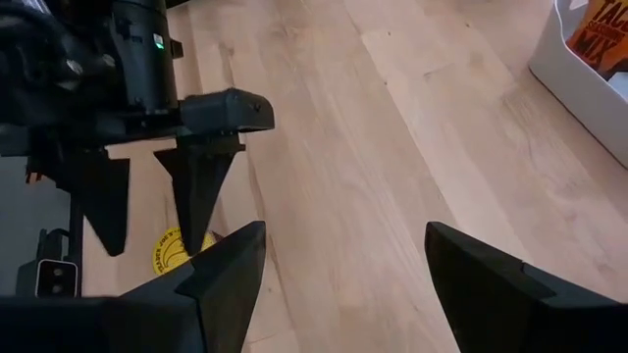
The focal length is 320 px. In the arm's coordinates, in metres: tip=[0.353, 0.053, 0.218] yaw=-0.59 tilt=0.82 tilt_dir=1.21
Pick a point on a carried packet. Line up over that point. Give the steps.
Carried packet: at (599, 40)
Spot straight below the gripper: (381, 290)
Offset right in the image ≈ 0.231 m
Offset up in the image ≈ 0.220 m
Image right, in the arm's axes = (cos(yaw), sin(yaw)) = (cos(-0.59), sin(-0.59)) = (0.831, -0.556)
Image up, in the arm's axes = (-sin(yaw), cos(yaw)) = (0.556, 0.831)
Move = offset right · image right + offset up · image up = 0.231 · (0.831, -0.556) + 0.220 · (0.556, 0.831) = (0.314, 0.054) m
Target = tip + move = (0.353, 0.053) + (0.314, 0.054) = (0.667, 0.107) m
Distance to move = √(0.314² + 0.054²) = 0.319 m
Lined up before the move (within 0.02 m)? 0.319 ≥ 0.02, so no
